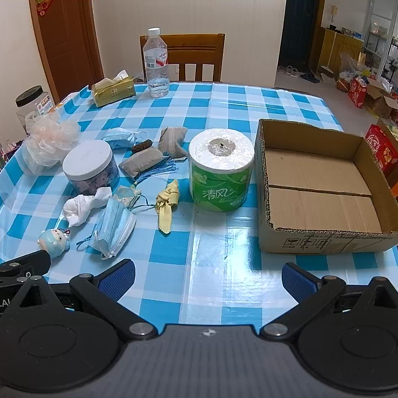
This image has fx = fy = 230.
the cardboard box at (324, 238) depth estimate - 277 millimetres
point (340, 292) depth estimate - 71 millimetres
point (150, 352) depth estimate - 46 millimetres
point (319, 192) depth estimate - 385 millimetres
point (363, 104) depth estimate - 2367 millimetres
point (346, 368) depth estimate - 33 millimetres
